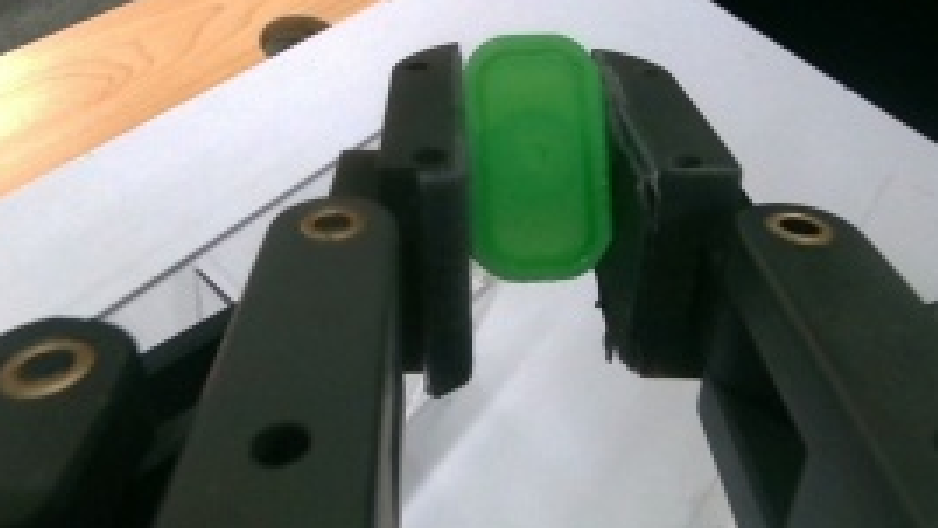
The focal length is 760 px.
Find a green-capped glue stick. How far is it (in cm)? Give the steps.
Location: (537, 155)
Edge pixels: (539, 36), (539, 281)
Span in the image = 281 - 36 = 245 px
Actual span ≈ 3.1 cm
Depth = focal length · actual span / span in the image = 760 · 3.1 / 245 = 9.6 cm
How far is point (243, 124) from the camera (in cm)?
37.7
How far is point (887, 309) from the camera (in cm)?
6.5
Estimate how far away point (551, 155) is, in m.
0.096
